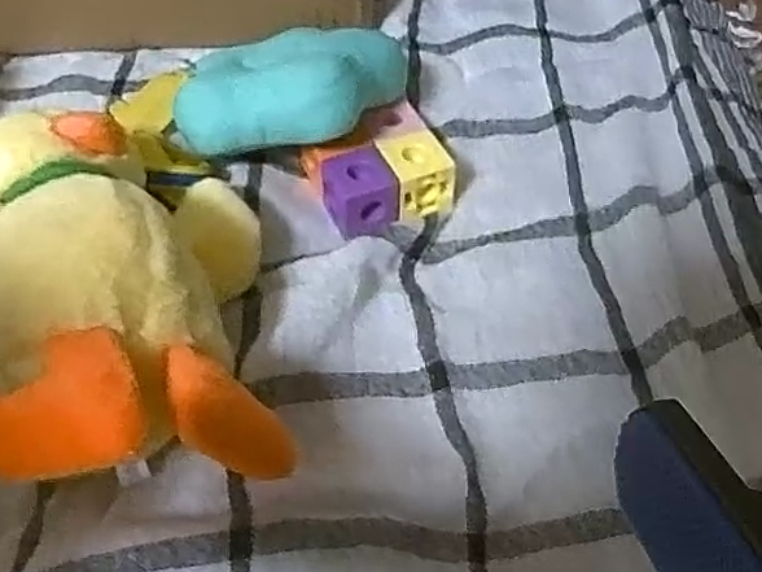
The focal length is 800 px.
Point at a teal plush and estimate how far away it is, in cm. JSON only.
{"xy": [301, 84], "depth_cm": 24.0}
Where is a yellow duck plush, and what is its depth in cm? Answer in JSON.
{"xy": [86, 289], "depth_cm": 17.0}
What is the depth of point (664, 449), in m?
0.089
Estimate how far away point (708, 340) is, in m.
0.216
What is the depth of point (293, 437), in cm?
19.8
